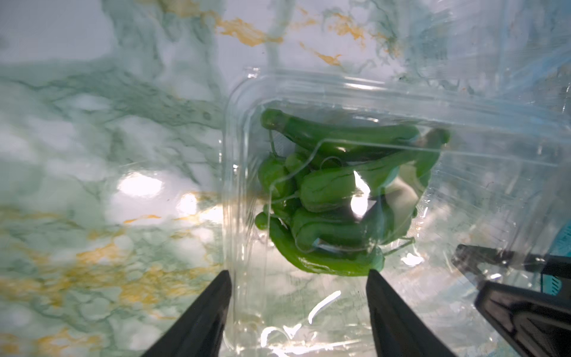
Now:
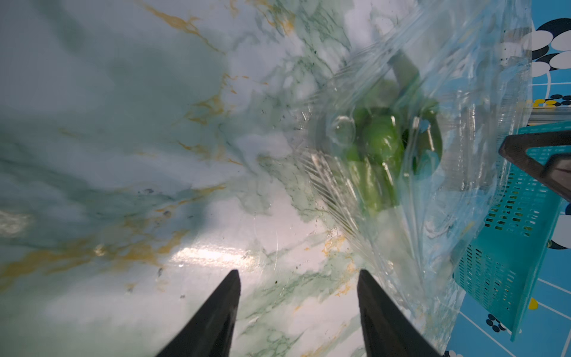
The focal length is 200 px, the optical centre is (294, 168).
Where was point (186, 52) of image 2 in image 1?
[330, 78]
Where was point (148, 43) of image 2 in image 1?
[311, 74]
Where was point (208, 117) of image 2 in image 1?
[336, 120]
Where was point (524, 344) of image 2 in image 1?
out of view
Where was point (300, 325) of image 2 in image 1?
hidden
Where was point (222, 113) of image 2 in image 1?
[344, 117]
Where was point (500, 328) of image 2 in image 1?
out of view
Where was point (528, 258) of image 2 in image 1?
out of view
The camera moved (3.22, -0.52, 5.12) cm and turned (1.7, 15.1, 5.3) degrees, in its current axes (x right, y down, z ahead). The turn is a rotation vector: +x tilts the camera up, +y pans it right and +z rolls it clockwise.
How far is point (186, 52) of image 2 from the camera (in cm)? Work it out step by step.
In image 1: (330, 78)
Lens distortion: small, but non-square pixels can throw off triangulation
Estimated depth ≈ 9.2 cm
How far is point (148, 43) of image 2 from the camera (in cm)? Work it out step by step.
In image 1: (311, 74)
Lens distortion: small, but non-square pixels can throw off triangulation
Estimated depth ≈ 8.4 cm
